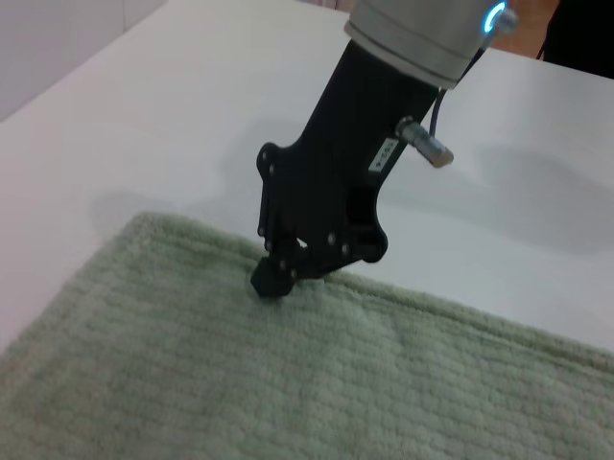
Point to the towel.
289,384
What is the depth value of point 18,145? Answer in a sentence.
I'd say 16.3 inches.
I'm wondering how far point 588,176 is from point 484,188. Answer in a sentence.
I'd say 3.8 inches.
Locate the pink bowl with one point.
I can't find the pink bowl in this picture.
